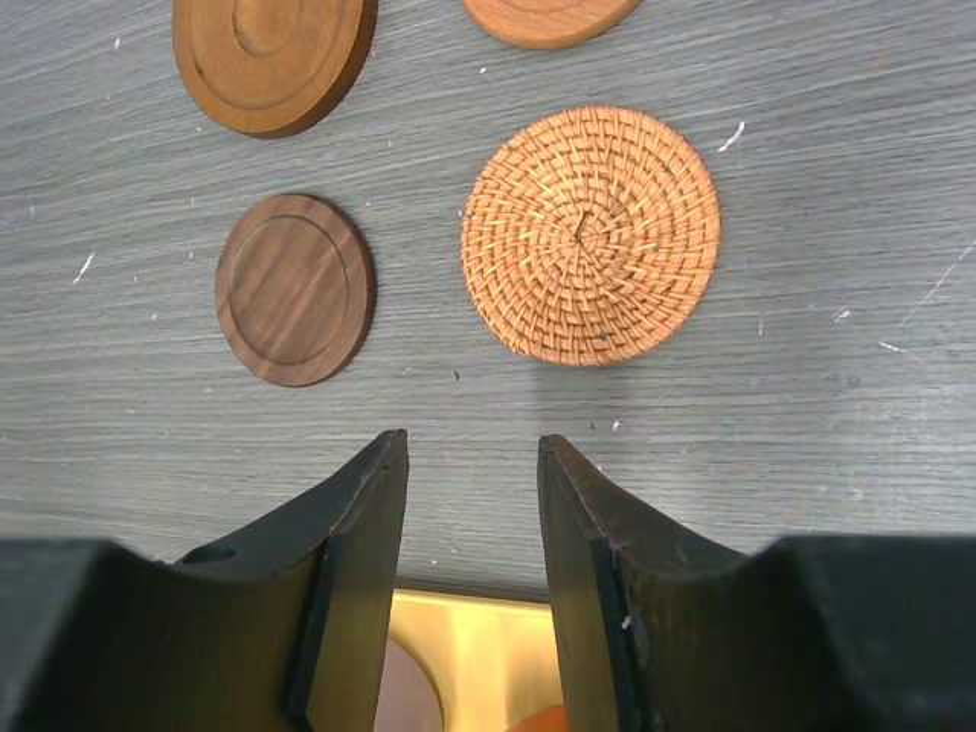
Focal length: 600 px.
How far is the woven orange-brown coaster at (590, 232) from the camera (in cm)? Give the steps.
True size: about 9.6 cm
Edge pixels: (590, 107), (590, 365)
Apparent size = 365 - 107 = 258 px
Distance from the camera = focal length * true size / apparent size = 600 * 9.6 / 258 = 22.3 cm
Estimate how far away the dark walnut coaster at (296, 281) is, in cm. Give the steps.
True size: about 8.7 cm
Edge pixels: (295, 195), (295, 385)
Apparent size = 385 - 195 = 190 px
Distance from the camera = focal length * true size / apparent size = 600 * 8.7 / 190 = 27.5 cm
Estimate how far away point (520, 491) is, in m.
0.250
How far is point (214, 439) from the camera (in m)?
0.311
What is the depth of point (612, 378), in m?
0.232
